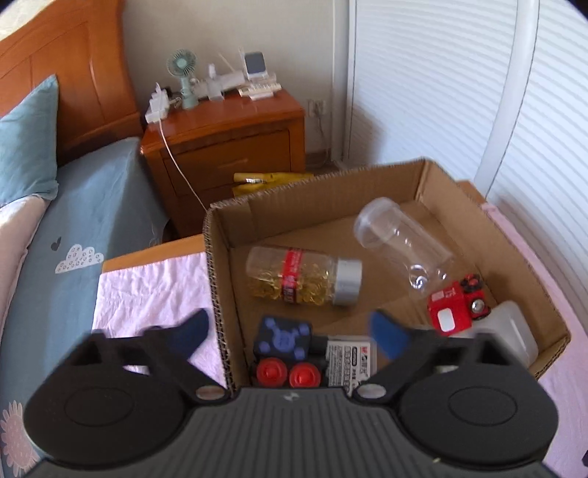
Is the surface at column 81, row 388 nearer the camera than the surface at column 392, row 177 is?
yep
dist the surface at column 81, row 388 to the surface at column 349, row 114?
It's about 126.3 centimetres.
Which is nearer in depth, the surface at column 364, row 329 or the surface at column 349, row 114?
That's the surface at column 364, row 329.
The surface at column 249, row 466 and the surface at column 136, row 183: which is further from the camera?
Farther: the surface at column 136, row 183
